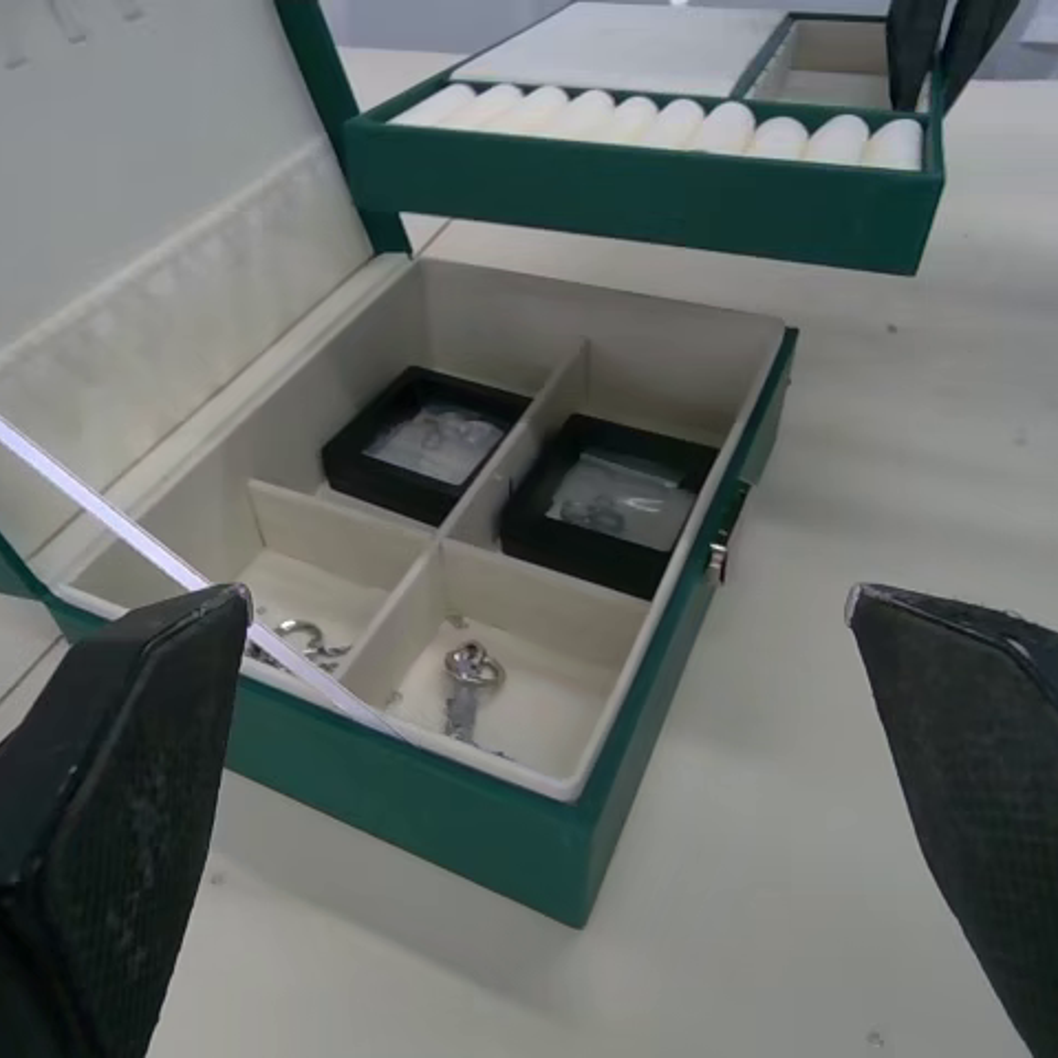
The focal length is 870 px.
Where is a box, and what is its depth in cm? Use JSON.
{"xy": [818, 67], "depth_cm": 36.7}
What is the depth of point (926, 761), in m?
0.083
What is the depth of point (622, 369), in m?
0.363
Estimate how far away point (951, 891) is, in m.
0.079
